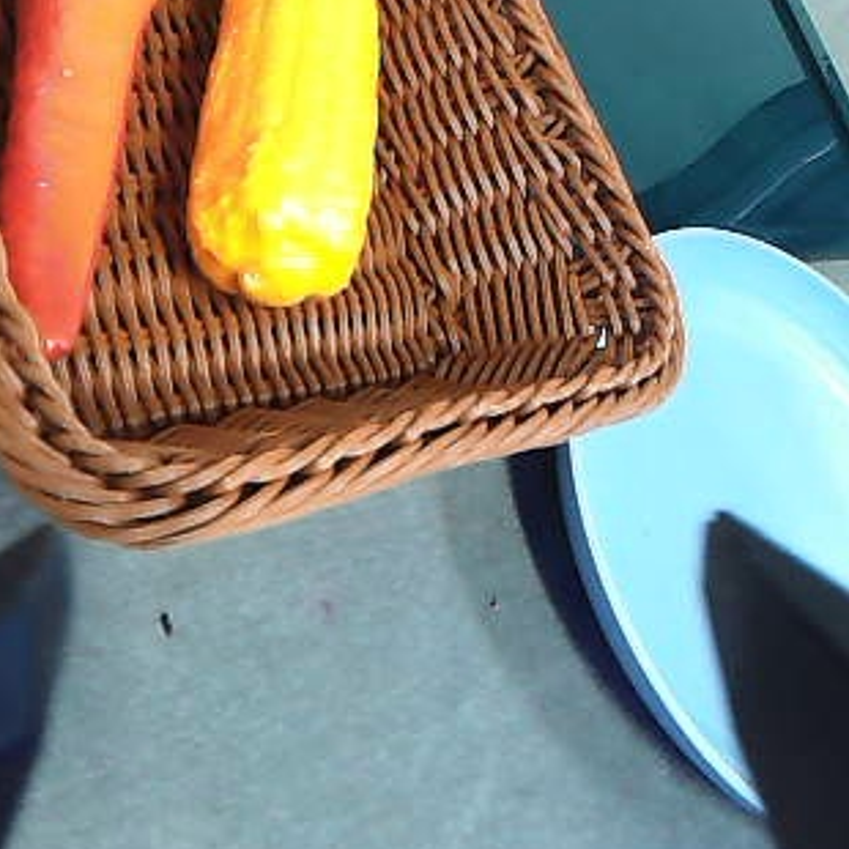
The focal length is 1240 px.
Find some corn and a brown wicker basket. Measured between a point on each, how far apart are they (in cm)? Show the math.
Corn: pixel (291, 99), depth: about 30.6 cm
Brown wicker basket: pixel (590, 349), depth: about 33.3 cm
Difference in the image plane: about 10.1 cm
Depth difference = 33.3 - 30.6 = 2.7 cm
Straight-line distance = sqrt(difference in the image plane^2 + depth difference^2) = sqrt(10.1^2 + 2.7^2) = 10.5 cm
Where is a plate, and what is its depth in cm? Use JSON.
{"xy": [809, 472], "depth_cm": 44.8}
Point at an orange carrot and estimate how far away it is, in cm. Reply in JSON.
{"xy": [83, 75], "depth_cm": 29.5}
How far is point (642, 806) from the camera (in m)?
0.342
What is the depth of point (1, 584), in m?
0.105
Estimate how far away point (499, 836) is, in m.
0.314
